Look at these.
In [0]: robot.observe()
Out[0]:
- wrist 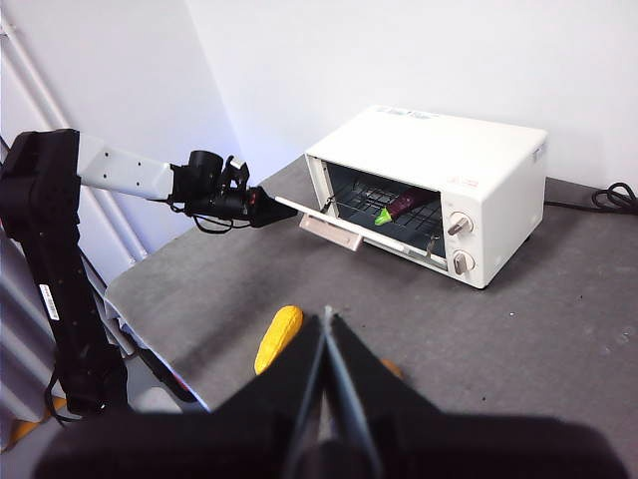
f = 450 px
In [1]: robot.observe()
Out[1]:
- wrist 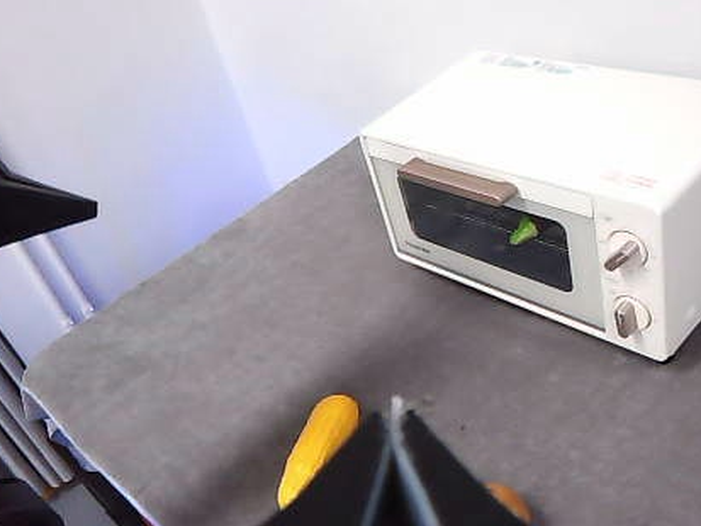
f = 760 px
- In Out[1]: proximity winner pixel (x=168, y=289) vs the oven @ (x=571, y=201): oven @ (x=571, y=201)
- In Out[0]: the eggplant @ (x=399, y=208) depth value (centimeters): 73.9
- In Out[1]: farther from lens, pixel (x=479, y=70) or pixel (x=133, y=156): pixel (x=133, y=156)
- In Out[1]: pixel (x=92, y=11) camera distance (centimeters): 150.5
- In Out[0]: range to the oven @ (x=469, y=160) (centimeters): 68.3
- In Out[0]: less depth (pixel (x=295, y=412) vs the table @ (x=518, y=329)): pixel (x=295, y=412)
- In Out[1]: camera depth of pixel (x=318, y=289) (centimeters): 96.1
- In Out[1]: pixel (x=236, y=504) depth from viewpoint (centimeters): 73.4
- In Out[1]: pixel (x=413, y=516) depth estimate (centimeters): 10.2
